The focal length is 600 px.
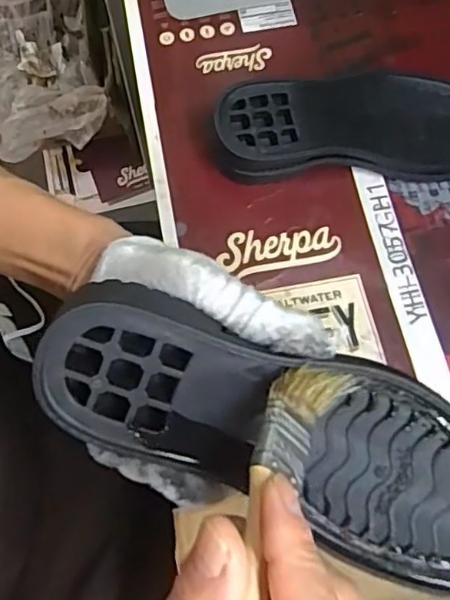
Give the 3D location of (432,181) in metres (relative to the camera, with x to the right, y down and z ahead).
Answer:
(0.154, -0.091, 0.448)

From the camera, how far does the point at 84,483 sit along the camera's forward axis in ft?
1.439

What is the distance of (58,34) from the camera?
1126 millimetres

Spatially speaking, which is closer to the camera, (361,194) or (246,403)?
(246,403)

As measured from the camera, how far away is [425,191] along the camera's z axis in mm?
450

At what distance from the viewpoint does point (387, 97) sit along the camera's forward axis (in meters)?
0.431

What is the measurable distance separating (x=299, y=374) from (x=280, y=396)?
0.012m

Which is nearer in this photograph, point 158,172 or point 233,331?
point 233,331

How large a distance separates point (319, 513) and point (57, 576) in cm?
22.0

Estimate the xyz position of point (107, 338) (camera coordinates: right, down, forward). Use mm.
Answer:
(-46, 13, 239)

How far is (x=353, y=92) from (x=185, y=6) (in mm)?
151

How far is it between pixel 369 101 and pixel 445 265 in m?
0.129

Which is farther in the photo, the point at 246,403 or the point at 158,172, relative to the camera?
the point at 158,172

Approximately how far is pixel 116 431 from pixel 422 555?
0.462 feet

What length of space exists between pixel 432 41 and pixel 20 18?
872 millimetres

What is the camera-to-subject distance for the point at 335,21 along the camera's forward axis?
1.524ft

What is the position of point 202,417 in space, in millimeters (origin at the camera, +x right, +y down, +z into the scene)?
(-10, 44, 256)

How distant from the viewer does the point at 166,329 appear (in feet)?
0.783

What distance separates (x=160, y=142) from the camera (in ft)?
1.464

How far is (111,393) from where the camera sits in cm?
24.9

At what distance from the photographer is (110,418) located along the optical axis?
0.252 metres
